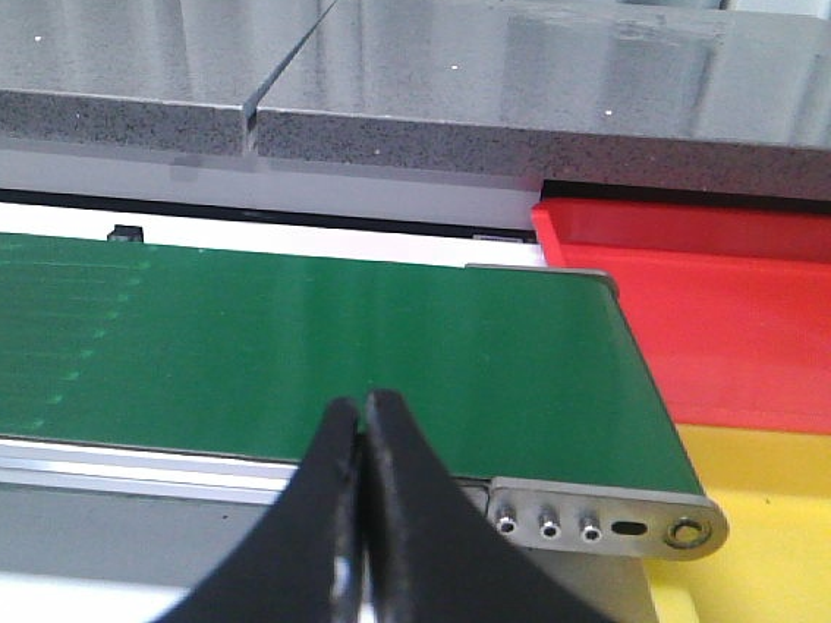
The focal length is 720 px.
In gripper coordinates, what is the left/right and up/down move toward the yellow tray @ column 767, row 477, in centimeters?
The gripper should go 18.7 cm to the right and 14.6 cm down.
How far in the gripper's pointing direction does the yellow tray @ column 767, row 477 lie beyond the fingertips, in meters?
0.185 m forward.
